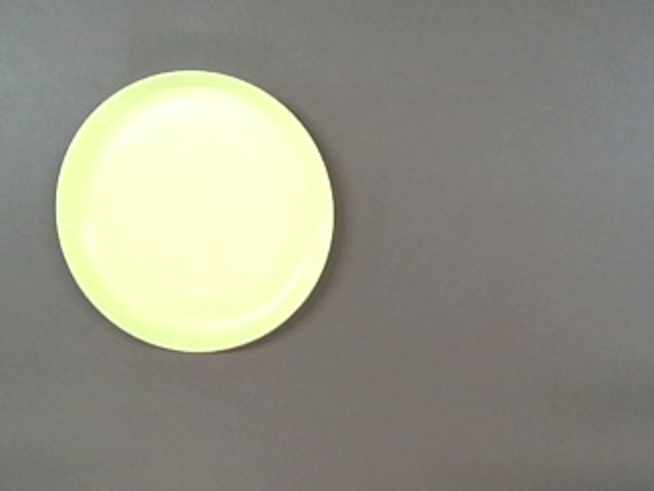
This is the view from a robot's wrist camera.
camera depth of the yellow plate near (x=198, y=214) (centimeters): 54
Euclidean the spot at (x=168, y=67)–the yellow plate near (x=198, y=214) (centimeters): 10
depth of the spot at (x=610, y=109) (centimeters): 53
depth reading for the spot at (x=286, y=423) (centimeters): 55
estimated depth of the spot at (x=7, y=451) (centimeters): 56
